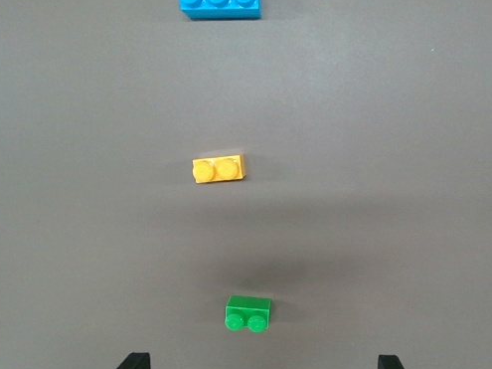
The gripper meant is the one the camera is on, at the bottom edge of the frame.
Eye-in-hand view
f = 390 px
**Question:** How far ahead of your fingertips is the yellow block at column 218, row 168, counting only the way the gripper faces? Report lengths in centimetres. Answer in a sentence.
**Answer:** Along where the gripper points, the separation between its tips and the yellow block at column 218, row 168 is 35 centimetres.

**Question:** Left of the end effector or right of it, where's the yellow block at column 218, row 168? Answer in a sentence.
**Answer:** To bring the tool in line with the yellow block at column 218, row 168, nudge it left.

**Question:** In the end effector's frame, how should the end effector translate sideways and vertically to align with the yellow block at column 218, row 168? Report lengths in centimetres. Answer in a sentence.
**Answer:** To center the yellow block at column 218, row 168 on the tool axis, the gripper moves 9 centimetres to the left and 10 centimetres up.

